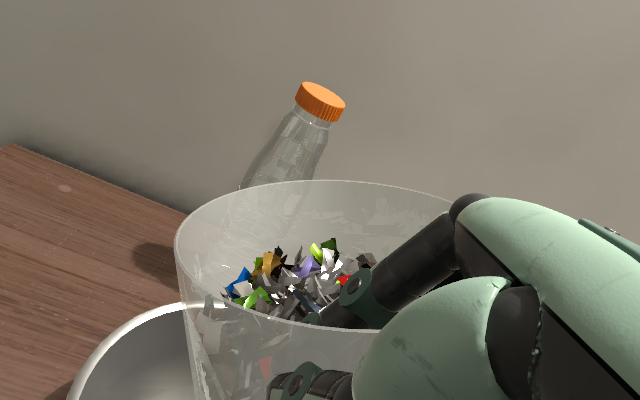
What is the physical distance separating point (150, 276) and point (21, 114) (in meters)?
0.25

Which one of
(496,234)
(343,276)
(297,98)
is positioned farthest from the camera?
(297,98)

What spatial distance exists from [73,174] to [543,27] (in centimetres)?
54.0

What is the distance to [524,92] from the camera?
0.52 m

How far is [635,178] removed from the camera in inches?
22.38

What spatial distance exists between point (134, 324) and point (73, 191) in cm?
26.0

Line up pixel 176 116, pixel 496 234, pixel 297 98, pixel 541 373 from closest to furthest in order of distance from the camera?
pixel 541 373 → pixel 496 234 → pixel 297 98 → pixel 176 116

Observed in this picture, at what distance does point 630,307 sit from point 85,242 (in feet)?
1.62

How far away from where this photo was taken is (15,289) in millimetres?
391

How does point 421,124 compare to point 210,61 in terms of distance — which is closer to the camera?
point 210,61

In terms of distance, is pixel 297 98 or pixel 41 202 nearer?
pixel 297 98

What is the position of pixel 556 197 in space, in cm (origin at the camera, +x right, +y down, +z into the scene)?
(29.3, -0.3, 58.2)

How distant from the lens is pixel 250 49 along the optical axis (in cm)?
49.8

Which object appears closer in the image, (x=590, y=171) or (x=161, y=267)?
(x=161, y=267)

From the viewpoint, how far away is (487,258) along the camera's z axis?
9.0 centimetres

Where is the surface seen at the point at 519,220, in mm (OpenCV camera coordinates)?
(39, 4, 92)

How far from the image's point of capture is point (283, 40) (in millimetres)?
493

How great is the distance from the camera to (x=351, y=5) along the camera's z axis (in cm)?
47.6

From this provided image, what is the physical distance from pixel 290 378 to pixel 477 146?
0.48 meters

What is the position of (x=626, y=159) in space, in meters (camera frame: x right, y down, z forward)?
(0.363, -0.048, 0.556)

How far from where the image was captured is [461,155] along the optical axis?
0.56 m

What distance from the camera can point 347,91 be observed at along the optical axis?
51.9 cm
